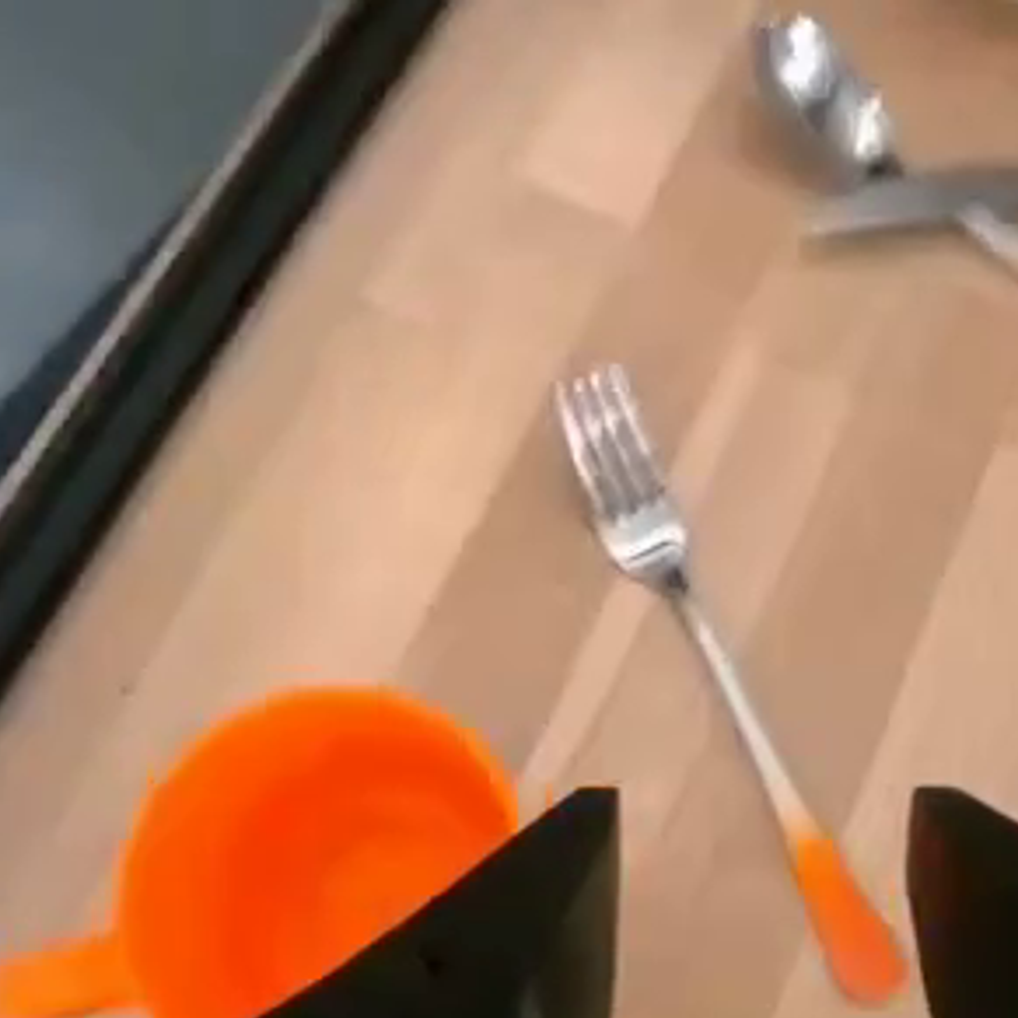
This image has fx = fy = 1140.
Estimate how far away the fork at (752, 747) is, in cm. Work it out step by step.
Physical span: about 22.0 cm
Edges: (575, 377), (874, 1002)
Span in the image = sqrt((874 - 575)^2 + (1002 - 377)^2) = 693 px
Depth = focal length * physical span / span in the image = 1140 * 22.0 / 693 = 36.2 cm
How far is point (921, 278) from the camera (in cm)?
40.1
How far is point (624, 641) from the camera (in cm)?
35.7
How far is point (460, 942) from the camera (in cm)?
7.0
